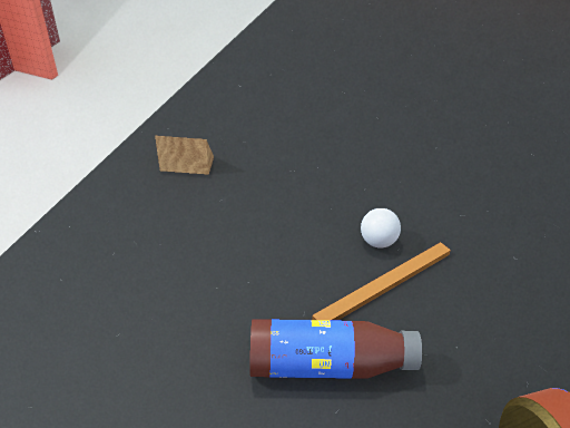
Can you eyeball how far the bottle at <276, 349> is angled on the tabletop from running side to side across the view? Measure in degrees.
0

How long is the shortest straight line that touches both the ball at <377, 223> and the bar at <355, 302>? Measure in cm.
2.2

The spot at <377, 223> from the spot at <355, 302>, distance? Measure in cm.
8.2

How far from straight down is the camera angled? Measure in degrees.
49

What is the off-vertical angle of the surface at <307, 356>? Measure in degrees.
38

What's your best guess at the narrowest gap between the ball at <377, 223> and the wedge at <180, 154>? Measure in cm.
18.3

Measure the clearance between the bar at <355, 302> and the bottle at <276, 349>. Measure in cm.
1.7

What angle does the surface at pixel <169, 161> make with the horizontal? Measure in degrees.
90

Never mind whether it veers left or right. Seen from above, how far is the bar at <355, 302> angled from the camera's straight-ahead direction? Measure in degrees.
53

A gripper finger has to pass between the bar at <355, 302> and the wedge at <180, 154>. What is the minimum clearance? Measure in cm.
22.5

